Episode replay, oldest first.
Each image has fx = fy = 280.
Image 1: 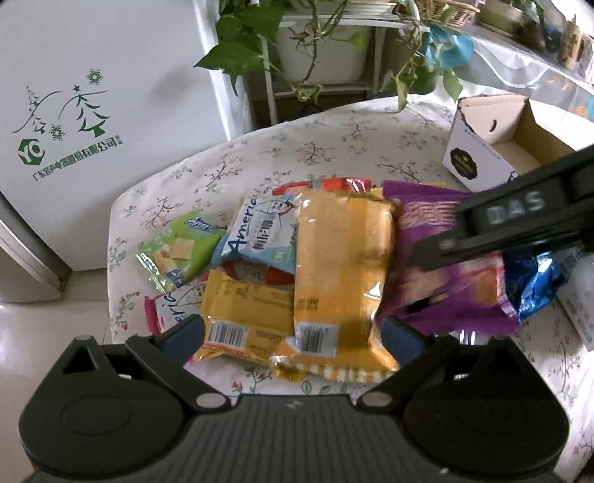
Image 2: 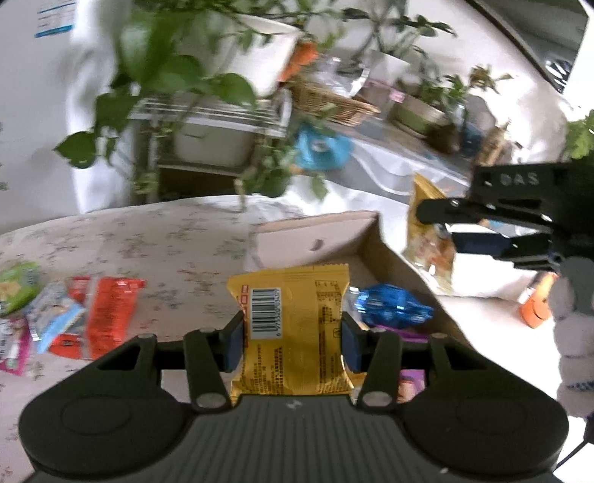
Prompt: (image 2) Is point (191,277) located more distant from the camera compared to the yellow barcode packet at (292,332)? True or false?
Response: True.

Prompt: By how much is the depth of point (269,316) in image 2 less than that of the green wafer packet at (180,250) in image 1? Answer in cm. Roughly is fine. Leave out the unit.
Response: 11

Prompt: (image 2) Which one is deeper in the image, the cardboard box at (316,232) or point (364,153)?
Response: point (364,153)

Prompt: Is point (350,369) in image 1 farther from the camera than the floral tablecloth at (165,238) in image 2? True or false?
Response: False.

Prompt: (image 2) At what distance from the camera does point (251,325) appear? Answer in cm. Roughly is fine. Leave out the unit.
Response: 13

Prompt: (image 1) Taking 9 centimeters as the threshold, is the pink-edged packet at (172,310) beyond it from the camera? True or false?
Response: True.

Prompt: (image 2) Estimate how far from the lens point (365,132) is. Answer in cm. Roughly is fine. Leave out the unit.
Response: 55

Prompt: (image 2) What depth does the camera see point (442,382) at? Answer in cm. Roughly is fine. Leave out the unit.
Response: 6

